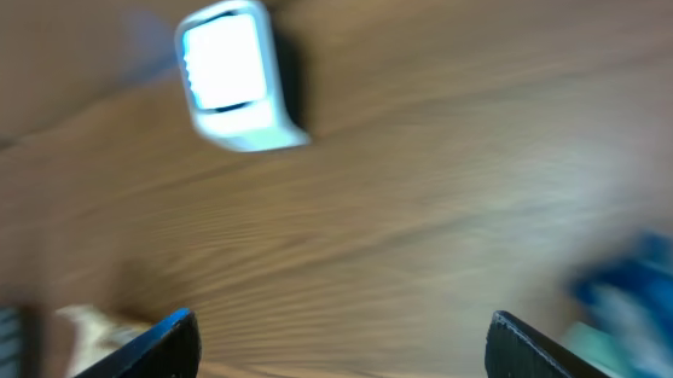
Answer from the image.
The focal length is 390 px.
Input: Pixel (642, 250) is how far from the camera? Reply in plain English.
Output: The range from the camera to pixel (642, 250) is 24.3 cm.
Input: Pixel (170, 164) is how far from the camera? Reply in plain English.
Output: The range from the camera to pixel (170, 164) is 49.6 cm.
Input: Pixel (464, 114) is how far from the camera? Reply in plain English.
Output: The range from the camera to pixel (464, 114) is 31.3 cm.
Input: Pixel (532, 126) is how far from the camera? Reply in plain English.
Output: The range from the camera to pixel (532, 126) is 28.6 cm.
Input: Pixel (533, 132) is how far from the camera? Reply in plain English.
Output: The range from the camera to pixel (533, 132) is 28.5 cm.
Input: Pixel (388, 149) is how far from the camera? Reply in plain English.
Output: The range from the camera to pixel (388, 149) is 34.4 cm.
